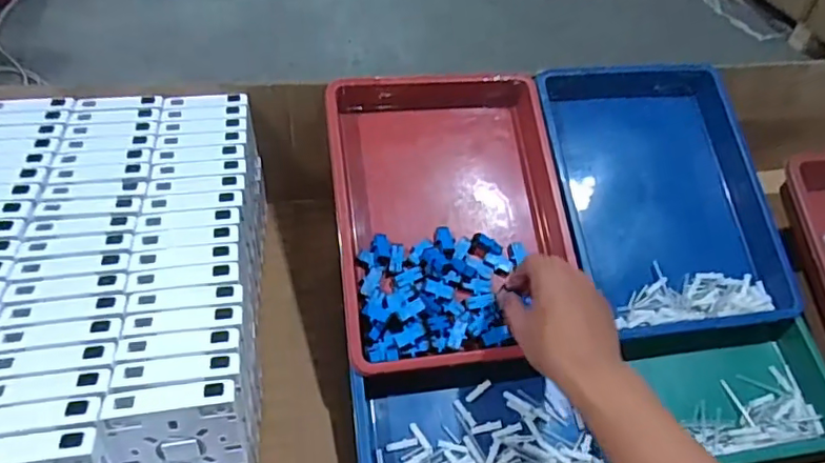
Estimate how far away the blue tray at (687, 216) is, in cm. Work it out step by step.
Endpoints: (638, 66), (701, 330)
True span: about 31.0 cm
Apparent span = sqrt((701 - 638)^2 + (330 - 66)^2) = 271 px
Focal length: about 600 px
Distance = focal length * true span / apparent span = 600 * 31.0 / 271 = 68.6 cm
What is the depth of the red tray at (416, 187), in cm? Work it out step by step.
Endpoints: (449, 76), (449, 367)
True span: about 31.3 cm
Apparent span = 367 - 76 = 291 px
Distance = focal length * true span / apparent span = 600 * 31.3 / 291 = 64.5 cm
